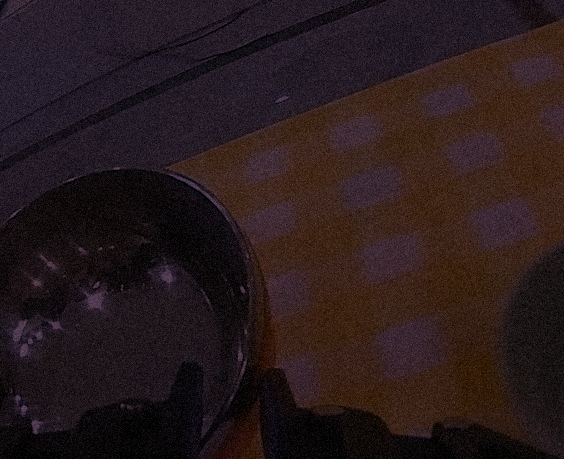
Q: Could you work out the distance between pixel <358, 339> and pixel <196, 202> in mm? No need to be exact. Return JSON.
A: {"value_mm": 146}
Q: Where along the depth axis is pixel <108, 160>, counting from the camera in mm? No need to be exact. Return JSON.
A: {"value_mm": 1332}
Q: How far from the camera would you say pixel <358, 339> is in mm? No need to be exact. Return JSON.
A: {"value_mm": 293}
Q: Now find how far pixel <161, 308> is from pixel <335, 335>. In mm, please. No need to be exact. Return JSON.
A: {"value_mm": 130}
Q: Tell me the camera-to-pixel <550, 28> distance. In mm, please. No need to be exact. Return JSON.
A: {"value_mm": 381}
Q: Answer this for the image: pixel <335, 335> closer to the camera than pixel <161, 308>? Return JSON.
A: {"value": false}
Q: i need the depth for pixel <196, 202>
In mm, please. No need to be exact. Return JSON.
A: {"value_mm": 178}
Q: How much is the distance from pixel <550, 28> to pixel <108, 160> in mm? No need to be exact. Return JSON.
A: {"value_mm": 1125}
